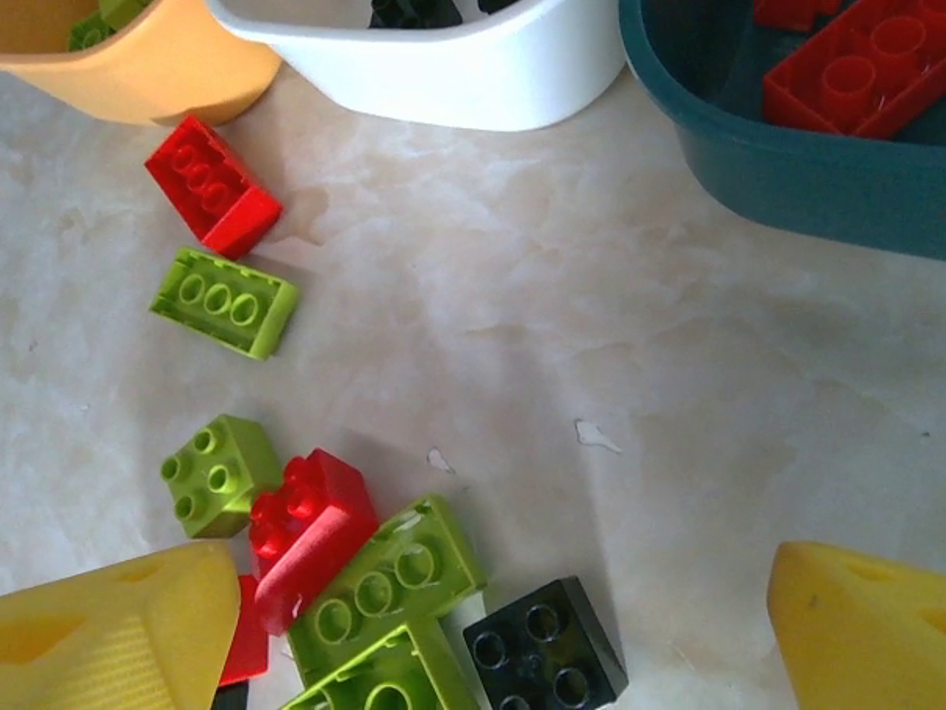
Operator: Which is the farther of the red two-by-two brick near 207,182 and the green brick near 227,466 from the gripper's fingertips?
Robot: red two-by-two brick
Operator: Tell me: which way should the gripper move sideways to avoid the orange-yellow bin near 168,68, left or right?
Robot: right
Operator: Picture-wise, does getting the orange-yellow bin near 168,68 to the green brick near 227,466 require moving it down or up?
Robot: down
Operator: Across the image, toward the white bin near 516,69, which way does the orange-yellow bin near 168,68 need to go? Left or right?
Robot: right
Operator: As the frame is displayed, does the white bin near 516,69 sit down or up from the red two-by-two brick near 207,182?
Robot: up
